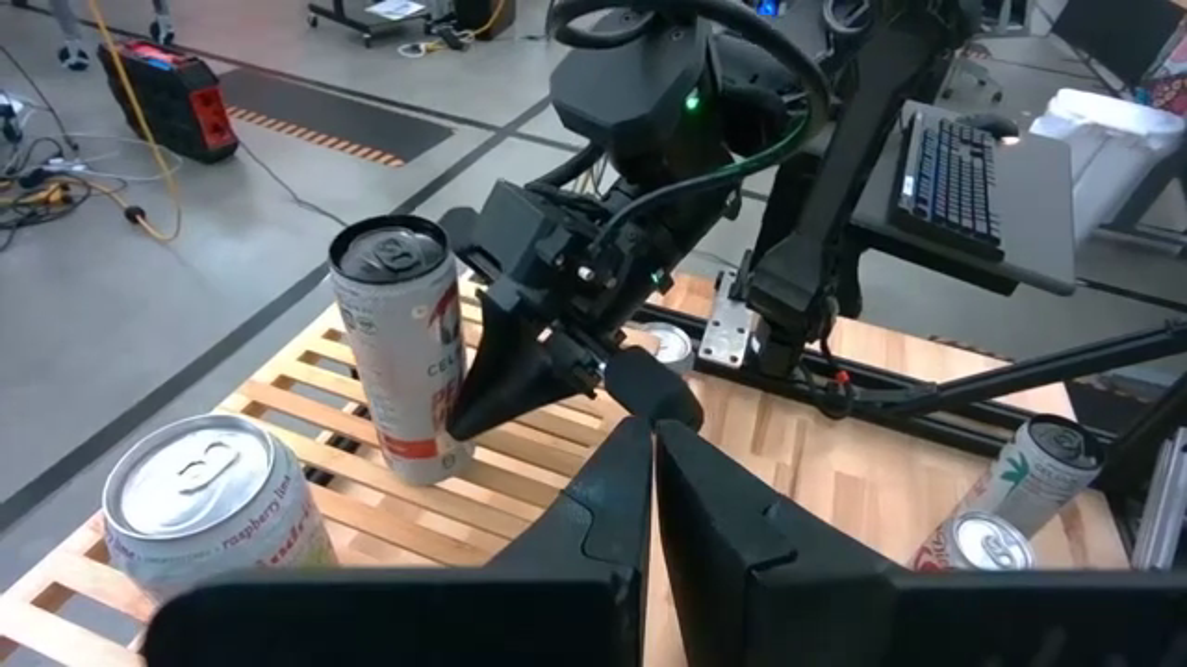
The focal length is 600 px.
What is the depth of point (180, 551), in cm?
20.0
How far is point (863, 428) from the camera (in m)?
0.66
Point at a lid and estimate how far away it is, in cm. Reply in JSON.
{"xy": [188, 478], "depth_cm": 21.4}
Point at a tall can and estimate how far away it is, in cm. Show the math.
Location: (401, 364)
Edges: (356, 363), (460, 335)
Size in pixels = √((460 - 356)² + (363 - 335)²) = 108 px
Actual size ≈ 5.3 cm
Depth = focal length × actual size / size in pixels = 600 × 5.3 / 108 = 29.4 cm
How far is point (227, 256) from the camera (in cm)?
216.2
